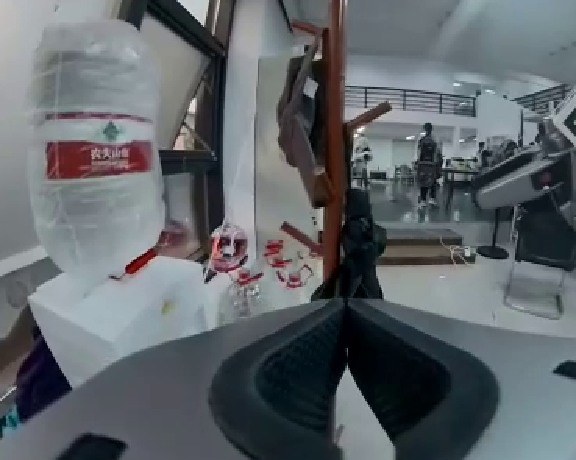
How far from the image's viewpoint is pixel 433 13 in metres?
1.584

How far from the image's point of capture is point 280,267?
1.390 metres

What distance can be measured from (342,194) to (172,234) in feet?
5.315

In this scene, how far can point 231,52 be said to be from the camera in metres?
1.458

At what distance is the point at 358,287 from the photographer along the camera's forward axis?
1.227ft

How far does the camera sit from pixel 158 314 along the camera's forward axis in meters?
0.435

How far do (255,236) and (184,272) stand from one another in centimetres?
126.9

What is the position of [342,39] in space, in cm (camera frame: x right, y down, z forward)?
(7.7, -31.6, 30.6)

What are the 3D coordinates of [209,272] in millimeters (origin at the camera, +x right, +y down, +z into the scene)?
(-489, 268, 1522)

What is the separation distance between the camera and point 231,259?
1564 millimetres

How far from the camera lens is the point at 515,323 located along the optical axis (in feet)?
3.764

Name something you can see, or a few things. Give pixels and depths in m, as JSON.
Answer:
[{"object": "umbrella", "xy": [355, 251], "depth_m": 0.368}]

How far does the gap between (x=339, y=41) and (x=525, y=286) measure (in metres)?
2.519

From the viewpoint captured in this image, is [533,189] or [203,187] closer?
[533,189]

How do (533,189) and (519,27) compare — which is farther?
(519,27)

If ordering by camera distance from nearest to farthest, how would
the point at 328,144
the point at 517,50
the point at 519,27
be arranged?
the point at 328,144
the point at 519,27
the point at 517,50

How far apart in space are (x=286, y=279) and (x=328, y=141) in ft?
3.056

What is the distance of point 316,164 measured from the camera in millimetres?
316
